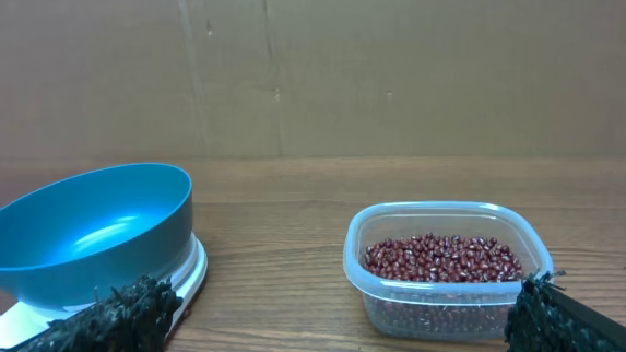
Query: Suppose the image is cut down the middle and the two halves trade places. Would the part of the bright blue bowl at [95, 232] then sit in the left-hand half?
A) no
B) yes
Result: A
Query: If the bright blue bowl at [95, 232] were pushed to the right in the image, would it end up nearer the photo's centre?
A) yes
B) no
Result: A
